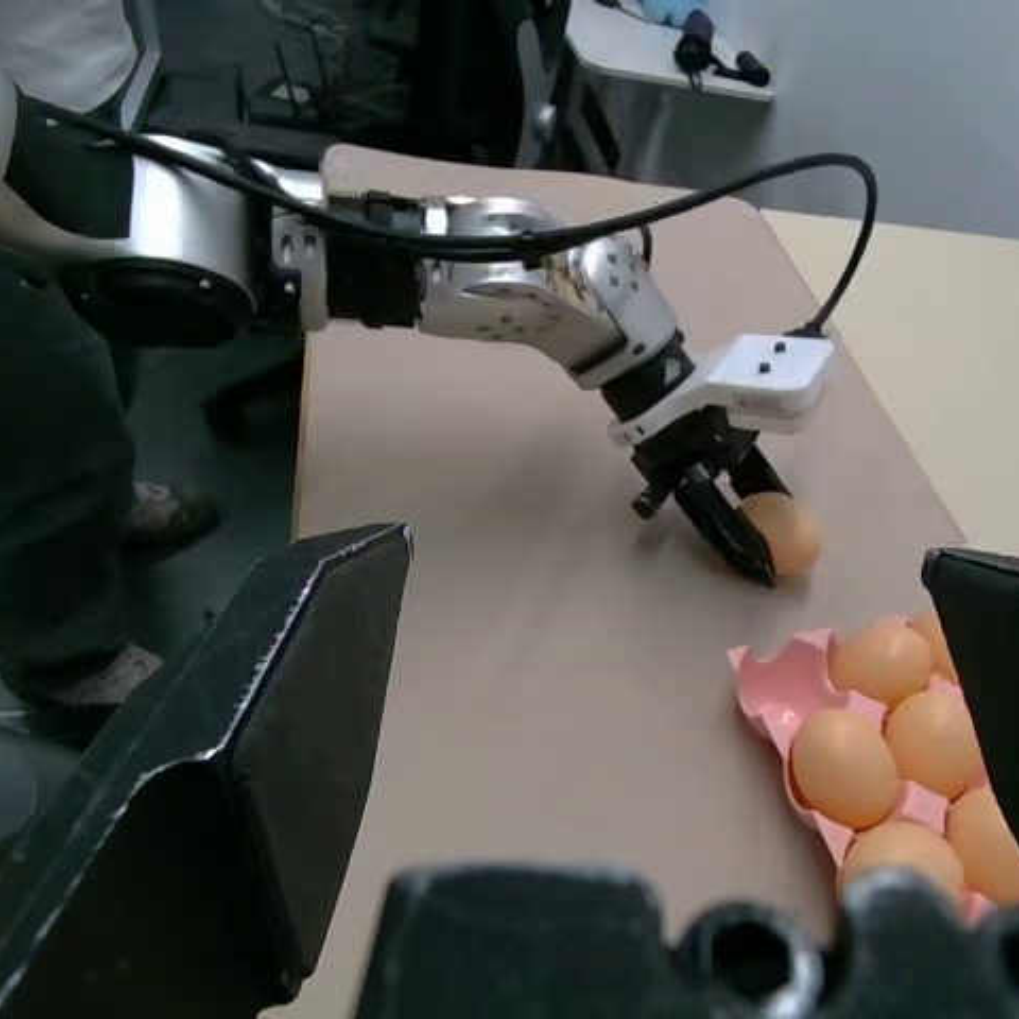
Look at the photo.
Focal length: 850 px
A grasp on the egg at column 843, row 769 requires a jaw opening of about 0.044 m.
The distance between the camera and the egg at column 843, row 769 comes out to 0.324 m.
